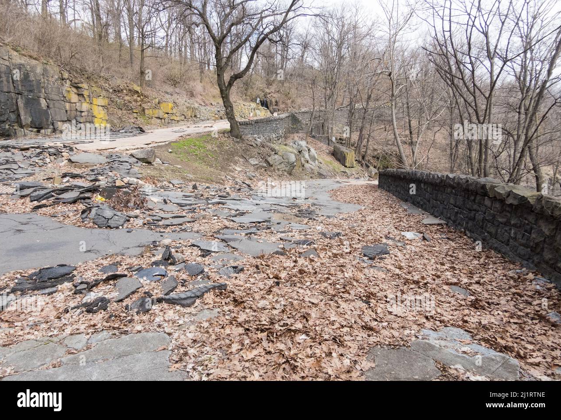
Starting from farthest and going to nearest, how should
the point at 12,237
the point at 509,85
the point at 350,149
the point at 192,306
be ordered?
the point at 350,149 > the point at 509,85 > the point at 12,237 > the point at 192,306

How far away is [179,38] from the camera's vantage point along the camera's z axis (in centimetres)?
2993

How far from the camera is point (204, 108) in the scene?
28.9 m

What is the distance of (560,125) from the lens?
37.0 feet

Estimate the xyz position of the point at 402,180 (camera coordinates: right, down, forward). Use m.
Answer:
(4.66, -1.12, 11.54)

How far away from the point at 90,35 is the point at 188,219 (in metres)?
28.1

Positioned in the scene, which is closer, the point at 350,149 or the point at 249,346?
the point at 249,346

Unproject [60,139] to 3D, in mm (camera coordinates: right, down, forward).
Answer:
(-9726, -3129, 13442)

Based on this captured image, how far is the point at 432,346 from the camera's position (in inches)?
111

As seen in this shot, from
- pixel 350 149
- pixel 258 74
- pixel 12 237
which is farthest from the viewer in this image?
pixel 258 74

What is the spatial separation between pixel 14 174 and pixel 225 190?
5844 millimetres

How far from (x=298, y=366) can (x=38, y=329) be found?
8.16 ft

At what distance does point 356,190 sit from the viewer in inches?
622

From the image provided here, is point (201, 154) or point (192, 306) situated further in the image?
point (201, 154)

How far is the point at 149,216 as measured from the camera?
6459mm

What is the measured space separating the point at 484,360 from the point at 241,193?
29.9 ft

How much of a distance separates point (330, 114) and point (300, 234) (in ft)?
85.2

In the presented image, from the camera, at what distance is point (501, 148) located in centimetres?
1183

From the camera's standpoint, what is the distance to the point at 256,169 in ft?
54.4

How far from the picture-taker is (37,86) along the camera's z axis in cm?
1471

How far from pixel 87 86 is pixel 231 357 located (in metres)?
21.4

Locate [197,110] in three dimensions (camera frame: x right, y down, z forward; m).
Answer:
(-7.63, -9.19, 27.83)
